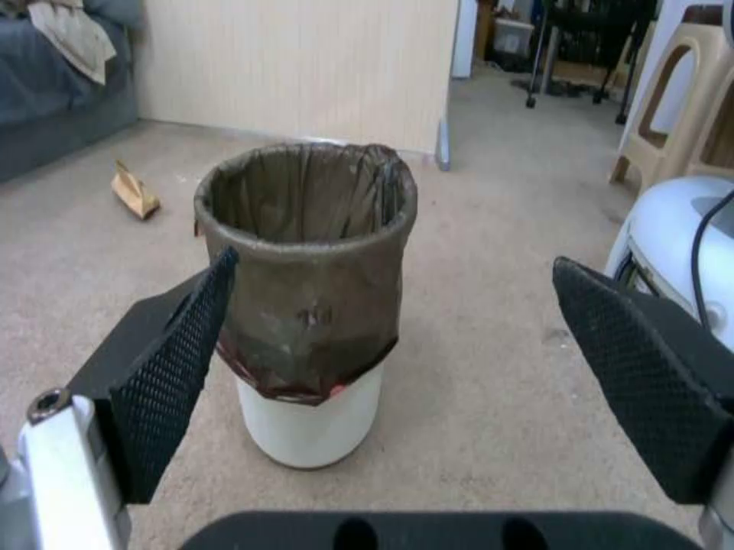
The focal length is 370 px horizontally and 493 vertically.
**What is the distance between the camera and the trash can seen at 307,297?
(A) 52 centimetres (B) 35 centimetres**
B

**What is the distance between the camera and pixel 90,416?
(A) 2 centimetres (B) 3 centimetres (C) 7 centimetres**
C

**What is the distance between the camera and pixel 501,414?
(A) 266 centimetres (B) 121 centimetres (C) 55 centimetres (D) 583 centimetres**
C

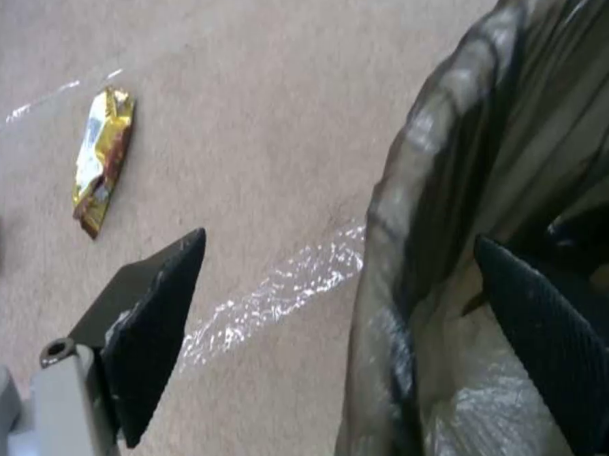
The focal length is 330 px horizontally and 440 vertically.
**What is the distance between the camera and the bag seen at 444,167?
(A) 6 centimetres (B) 12 centimetres (C) 8 centimetres**
B

**What is the distance between the camera and pixel 469,108?
(A) 8 centimetres (B) 12 centimetres (C) 17 centimetres (D) 6 centimetres**
B

**What is the distance between the camera and pixel 95,217?
(A) 30 centimetres (B) 43 centimetres (C) 89 centimetres (D) 62 centimetres**
B

